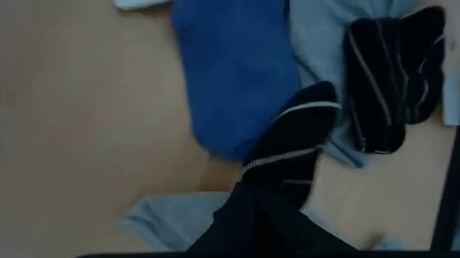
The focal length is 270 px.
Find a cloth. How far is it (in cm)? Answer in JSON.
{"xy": [243, 85], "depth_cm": 19.3}
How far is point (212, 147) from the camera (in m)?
0.19
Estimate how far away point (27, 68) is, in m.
0.18
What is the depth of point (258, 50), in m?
0.19
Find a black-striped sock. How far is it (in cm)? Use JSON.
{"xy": [277, 169], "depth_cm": 13.4}
